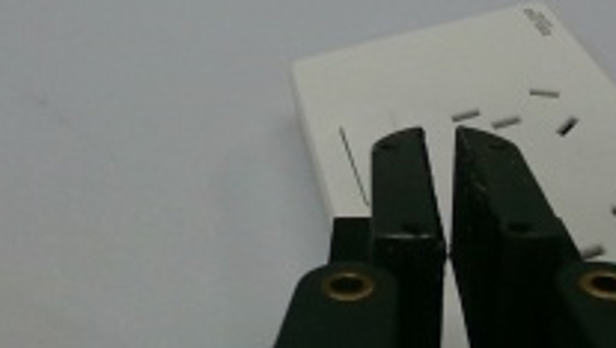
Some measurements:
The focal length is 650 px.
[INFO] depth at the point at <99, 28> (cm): 27.3
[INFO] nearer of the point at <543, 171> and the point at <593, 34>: point at <543, 171>
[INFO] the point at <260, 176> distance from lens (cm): 20.2
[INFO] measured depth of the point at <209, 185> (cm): 20.3
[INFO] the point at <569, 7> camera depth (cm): 23.2
